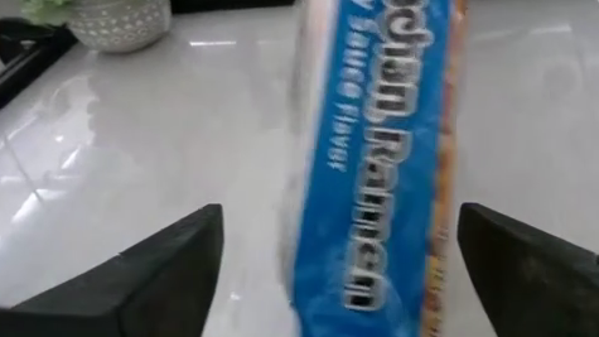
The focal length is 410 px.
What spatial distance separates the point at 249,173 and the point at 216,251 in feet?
0.47

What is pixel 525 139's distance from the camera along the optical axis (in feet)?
0.75

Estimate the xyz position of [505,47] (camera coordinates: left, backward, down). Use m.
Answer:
(-0.155, -0.301, -0.091)

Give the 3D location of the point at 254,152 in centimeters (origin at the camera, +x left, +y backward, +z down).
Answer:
(2.8, -25.5, -1.0)

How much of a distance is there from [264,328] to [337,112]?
4.94 inches

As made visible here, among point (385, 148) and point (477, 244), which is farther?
point (477, 244)

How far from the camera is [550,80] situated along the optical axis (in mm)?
265

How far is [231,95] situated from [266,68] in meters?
0.04

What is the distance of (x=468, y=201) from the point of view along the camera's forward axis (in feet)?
0.67

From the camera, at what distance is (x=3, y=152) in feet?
0.96

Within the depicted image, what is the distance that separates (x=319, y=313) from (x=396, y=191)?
25 millimetres

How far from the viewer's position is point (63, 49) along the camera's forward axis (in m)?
0.41

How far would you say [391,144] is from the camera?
73mm

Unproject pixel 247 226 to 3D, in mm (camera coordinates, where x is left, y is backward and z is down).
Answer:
(27, -213, 30)

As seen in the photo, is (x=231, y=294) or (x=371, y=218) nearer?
(x=371, y=218)

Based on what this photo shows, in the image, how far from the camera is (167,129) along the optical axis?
0.29 meters

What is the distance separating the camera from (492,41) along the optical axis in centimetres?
31.1

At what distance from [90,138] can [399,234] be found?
10.95 inches

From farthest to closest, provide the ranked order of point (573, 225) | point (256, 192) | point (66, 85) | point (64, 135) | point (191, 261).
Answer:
point (66, 85) > point (64, 135) > point (256, 192) > point (573, 225) > point (191, 261)

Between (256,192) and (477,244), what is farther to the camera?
(256,192)

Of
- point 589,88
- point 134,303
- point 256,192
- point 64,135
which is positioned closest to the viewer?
point 134,303

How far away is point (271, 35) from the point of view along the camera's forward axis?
14.56 inches

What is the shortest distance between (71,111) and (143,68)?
0.07 m
